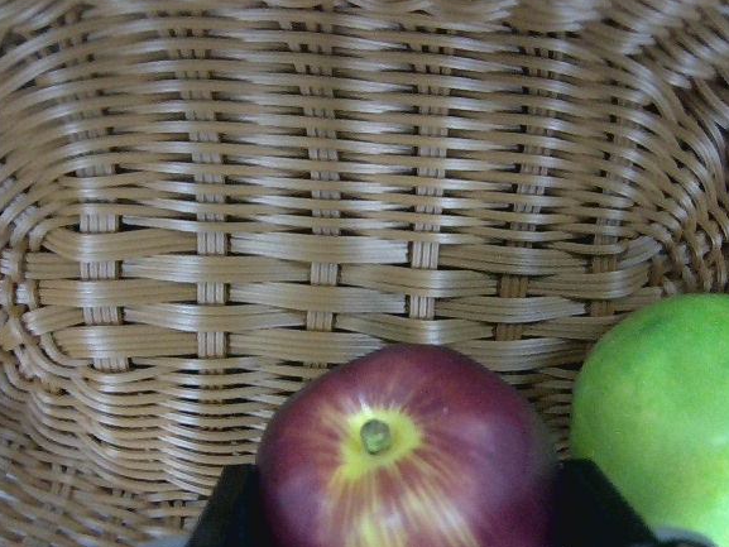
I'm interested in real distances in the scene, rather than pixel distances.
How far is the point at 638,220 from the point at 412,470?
122 millimetres

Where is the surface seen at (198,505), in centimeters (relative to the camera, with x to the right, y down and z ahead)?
(-6.0, 8.4, 21.2)

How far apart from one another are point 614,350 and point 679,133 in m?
0.073

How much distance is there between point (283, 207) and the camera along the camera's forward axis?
178 mm

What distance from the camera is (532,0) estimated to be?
159mm

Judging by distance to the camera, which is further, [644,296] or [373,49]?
[644,296]

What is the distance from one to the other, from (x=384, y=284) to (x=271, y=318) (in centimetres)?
3.8

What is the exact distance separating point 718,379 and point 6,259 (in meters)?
0.203

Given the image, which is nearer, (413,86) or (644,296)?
(413,86)

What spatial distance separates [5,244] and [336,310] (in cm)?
10.2

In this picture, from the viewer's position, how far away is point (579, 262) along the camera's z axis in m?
0.195

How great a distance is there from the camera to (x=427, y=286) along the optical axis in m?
0.190

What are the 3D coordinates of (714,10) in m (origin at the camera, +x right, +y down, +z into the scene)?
(0.089, -0.067, 0.149)

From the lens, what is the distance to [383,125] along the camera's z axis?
173mm

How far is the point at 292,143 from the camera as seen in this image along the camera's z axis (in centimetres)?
17.1

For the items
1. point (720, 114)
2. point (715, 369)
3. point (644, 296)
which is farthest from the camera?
point (644, 296)

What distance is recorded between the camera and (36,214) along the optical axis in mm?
173

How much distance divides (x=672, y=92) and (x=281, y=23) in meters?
0.120

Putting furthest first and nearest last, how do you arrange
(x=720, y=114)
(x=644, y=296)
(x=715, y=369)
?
(x=644, y=296) → (x=720, y=114) → (x=715, y=369)

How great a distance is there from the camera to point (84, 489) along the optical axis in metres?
0.202

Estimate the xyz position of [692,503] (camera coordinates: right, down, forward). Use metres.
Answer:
(0.084, 0.059, 0.150)

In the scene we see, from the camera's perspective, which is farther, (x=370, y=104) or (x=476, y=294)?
(x=476, y=294)

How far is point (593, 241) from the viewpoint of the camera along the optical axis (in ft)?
0.634
